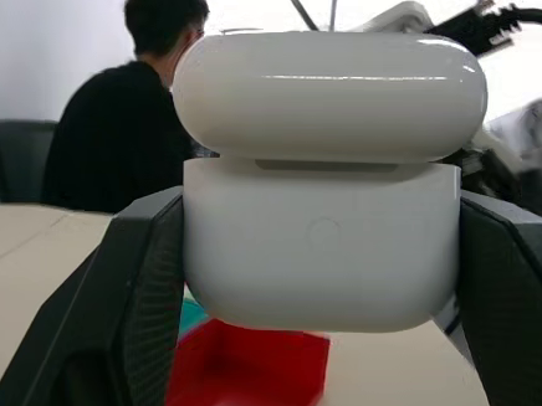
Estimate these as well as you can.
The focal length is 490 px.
<question>Could you work out the distance between the point at 463,54 and the point at 305,200?
1. 0.061 metres
2. 0.036 metres
3. 0.101 metres
4. 0.169 metres</question>
<answer>2</answer>
<question>In this picture, how far from the camera is the point at 354,311?
1. 0.170 metres
2. 0.085 metres</question>
<answer>2</answer>
<question>Please tell me the depth of the point at 463,54 as seen from the camera.
1. 0.033 metres
2. 0.079 metres
3. 0.021 metres
4. 0.051 metres</question>
<answer>2</answer>
